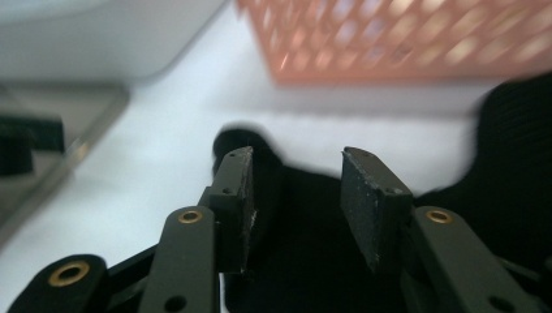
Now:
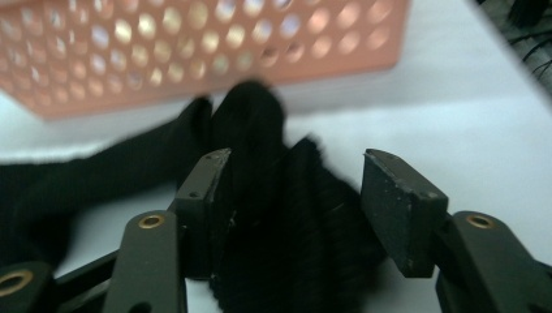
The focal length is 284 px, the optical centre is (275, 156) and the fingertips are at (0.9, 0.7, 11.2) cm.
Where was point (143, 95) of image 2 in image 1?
[414, 73]
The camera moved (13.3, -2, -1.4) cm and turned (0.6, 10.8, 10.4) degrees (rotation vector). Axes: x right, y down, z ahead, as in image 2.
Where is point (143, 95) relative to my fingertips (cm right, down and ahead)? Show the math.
In image 1: (414, 73)
Lens distortion: small
Without the rotation = (414, 73) rotated by (-0.6, -10.8, -10.4) degrees = (337, 64)
Shift in x = 337 − 143 = 194 px
Pixels from centre = 337 − 275 = 62 px
Depth = (focal length × move right − pixels from centre × move ahead) / shift = (284 × 13.3 − 62 × (-1.4)) / 194 = (3777.2 − (-86.8)) / 194 = 3864 / 194 = 19.9 cm
Right of the camera = (x − centre x) × depth / focal length = (143 − 275) × 19.9 / 284 = -9.2 cm
Down from the camera = (y − centre y) × depth / focal length = (95 − 156) × 19.9 / 284 = -4.3 cm
From the fingertips = (right, down, depth) − fingertips = (-9.2, -4.3, 19.9) − (0.9, 0.7, 11.2) = (-10.1, -5.0, 8.7) cm
Between the fingers? no
